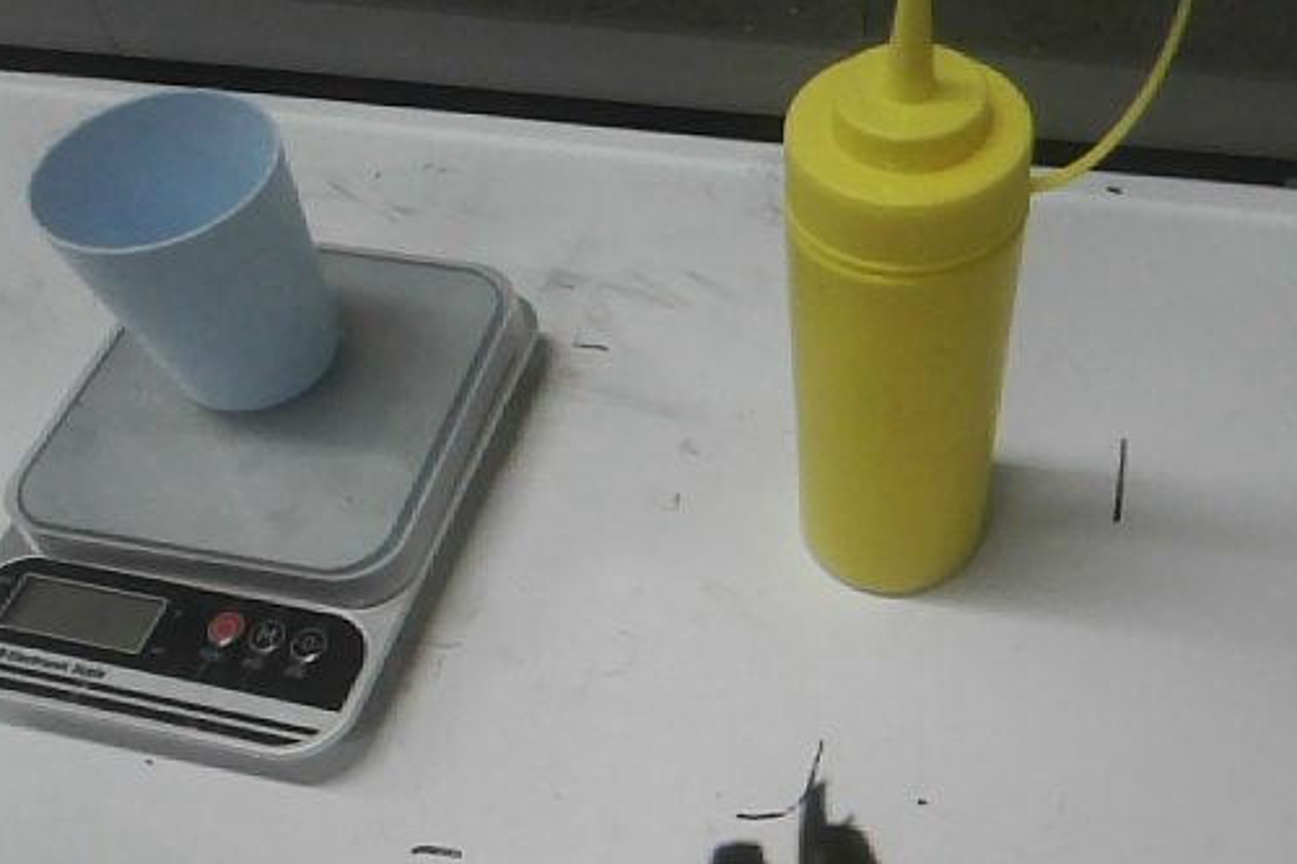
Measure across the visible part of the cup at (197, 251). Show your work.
True size ≈ 6.8 cm
Endpoints: (119, 318), (289, 173)
Apparent size = √((289 - 119)² + (318 - 173)²) = 223 px
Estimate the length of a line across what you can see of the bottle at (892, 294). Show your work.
True size ≈ 5.7 cm
Endpoints: (792, 294), (1012, 294)
Apparent size = 1012 - 792 = 220 px
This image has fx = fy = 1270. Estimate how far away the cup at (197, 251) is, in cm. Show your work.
Depth = focal length × true size / apparent size = 1270 × 6.8 / 223 = 38.7 cm
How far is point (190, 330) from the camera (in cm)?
39.8
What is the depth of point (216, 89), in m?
0.61
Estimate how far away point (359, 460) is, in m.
0.43
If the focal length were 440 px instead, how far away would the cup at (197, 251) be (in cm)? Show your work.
Depth = focal length × true size / apparent size = 440 × 6.8 / 223 = 13.4 cm
